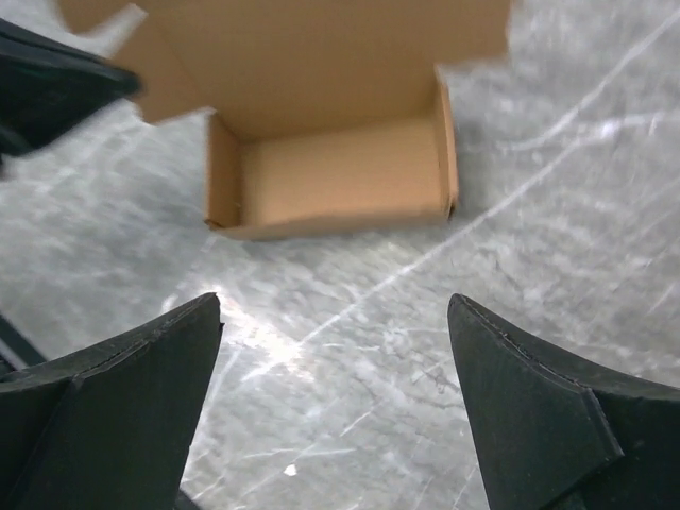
Q1. How much distance lies between pixel (339, 100) and pixel (206, 64), point to point in centimetres?
A1. About 9.7 cm.

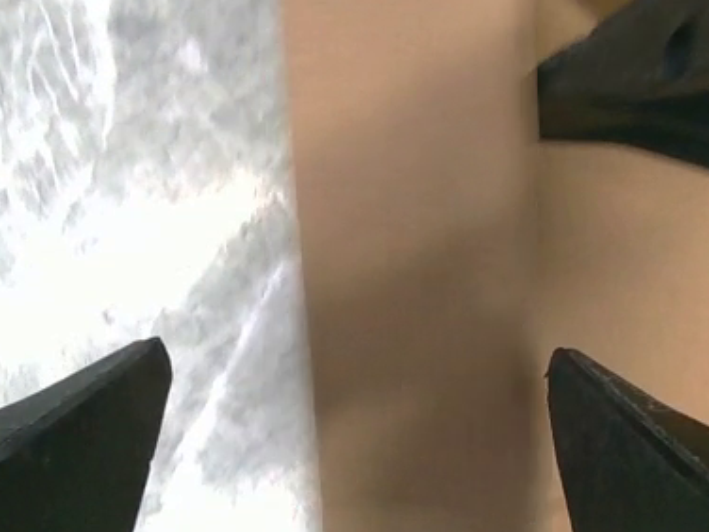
Q2. How much distance lies between pixel (323, 53) and pixel (21, 19), point to point in centimetres?
A2. About 13.7 cm.

